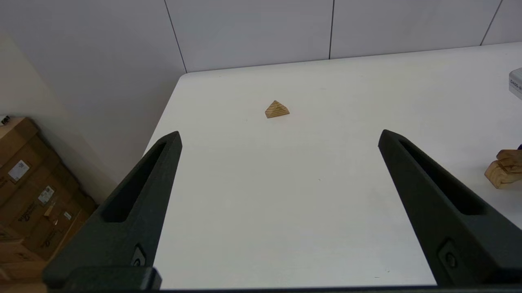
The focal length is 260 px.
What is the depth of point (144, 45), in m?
0.672
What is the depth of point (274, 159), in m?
0.449
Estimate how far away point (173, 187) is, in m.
0.418
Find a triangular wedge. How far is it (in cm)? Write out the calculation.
Pixel: (277, 110)
Endpoints: (265, 110), (285, 106)
Apparent size = sqrt((285 - 265)**2 + (110 - 106)**2) = 20 px
Physical size ~ 4.4 cm
Depth = focal length * physical size / apparent size = 260 * 4.4 / 20 = 57.2 cm
